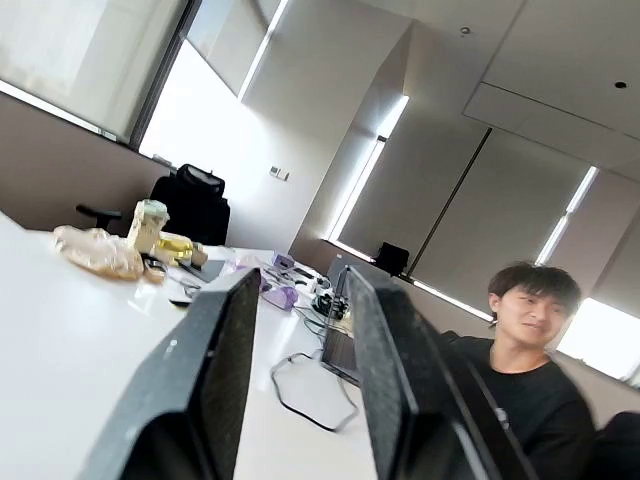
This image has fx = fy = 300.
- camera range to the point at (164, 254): 36 inches
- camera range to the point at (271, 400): 21 inches
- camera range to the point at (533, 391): 30 inches
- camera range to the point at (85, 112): 60 inches
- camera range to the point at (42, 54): 50 inches
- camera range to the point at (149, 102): 70 inches
